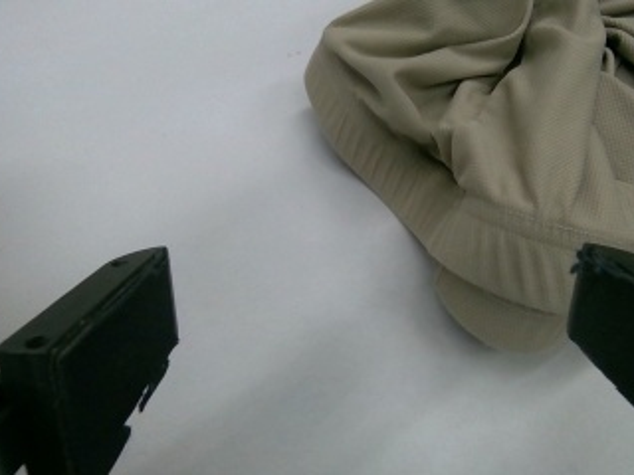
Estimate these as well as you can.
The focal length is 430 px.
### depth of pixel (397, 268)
around 0.172 metres

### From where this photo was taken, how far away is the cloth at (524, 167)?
around 0.123 metres

